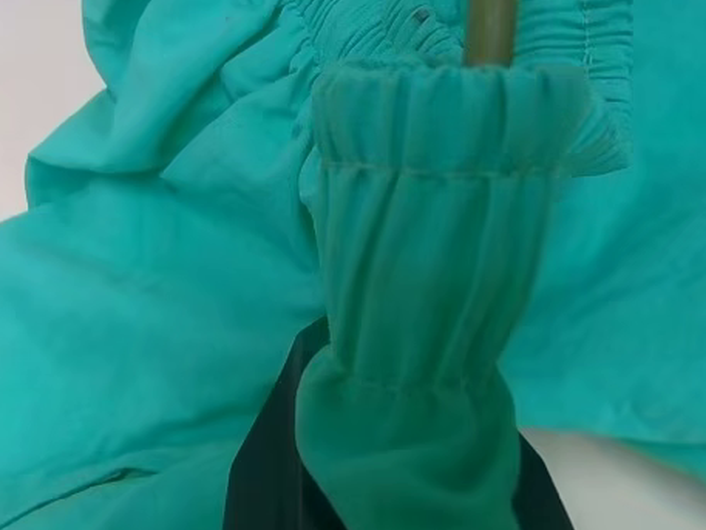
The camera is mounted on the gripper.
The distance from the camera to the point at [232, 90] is eleven centimetres.
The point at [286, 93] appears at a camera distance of ten centimetres.
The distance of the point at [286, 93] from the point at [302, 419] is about six centimetres.
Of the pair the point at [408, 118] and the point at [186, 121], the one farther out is the point at [186, 121].
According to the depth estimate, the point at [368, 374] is six centimetres from the camera.
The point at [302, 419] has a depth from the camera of six centimetres.
